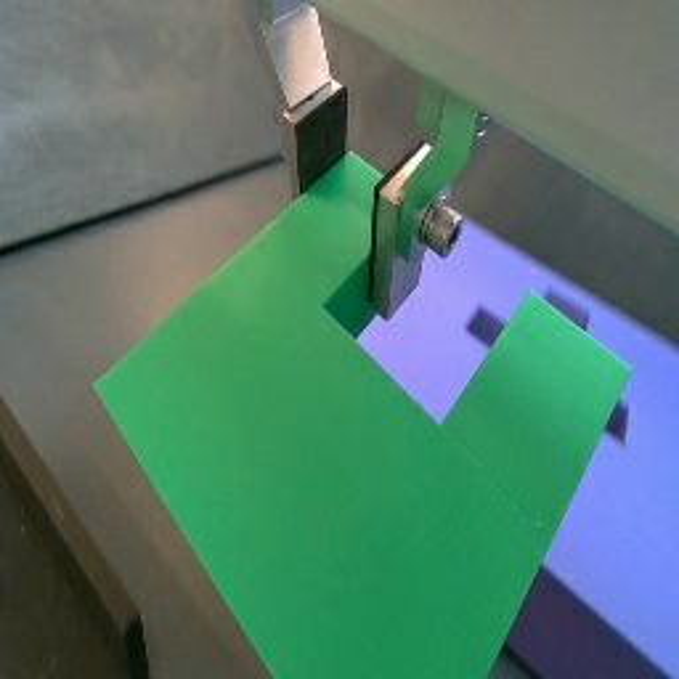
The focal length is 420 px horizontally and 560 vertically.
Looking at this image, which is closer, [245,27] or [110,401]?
[110,401]

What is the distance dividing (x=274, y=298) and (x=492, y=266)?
0.270m

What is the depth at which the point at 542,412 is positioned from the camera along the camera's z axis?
0.103 metres

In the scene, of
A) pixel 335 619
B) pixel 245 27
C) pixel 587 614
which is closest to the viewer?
pixel 335 619

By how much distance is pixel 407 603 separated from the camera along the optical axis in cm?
8.5

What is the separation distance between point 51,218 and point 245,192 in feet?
0.607

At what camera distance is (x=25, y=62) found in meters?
0.336

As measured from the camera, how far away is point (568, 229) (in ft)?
1.349

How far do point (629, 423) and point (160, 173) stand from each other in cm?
41.4

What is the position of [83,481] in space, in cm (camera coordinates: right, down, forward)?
(-13.2, 5.7, 21.7)

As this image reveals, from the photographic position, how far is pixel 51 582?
0.179 meters

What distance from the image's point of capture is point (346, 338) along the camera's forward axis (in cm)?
11.3

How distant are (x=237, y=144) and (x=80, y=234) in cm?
19.2

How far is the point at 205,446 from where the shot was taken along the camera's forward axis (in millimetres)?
102

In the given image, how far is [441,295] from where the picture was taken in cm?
29.8

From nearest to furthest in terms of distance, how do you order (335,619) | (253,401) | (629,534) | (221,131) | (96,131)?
(335,619)
(253,401)
(629,534)
(96,131)
(221,131)

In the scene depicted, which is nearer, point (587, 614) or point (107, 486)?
point (587, 614)

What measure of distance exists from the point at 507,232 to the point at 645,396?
20.7 centimetres

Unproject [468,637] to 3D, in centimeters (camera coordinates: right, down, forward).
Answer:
(2.7, 4.5, 8.2)

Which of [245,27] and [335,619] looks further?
[245,27]

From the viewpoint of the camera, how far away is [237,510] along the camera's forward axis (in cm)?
9.7

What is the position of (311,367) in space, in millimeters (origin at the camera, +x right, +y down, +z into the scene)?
(-5, 6, 110)

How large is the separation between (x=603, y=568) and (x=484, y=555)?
5.39 inches
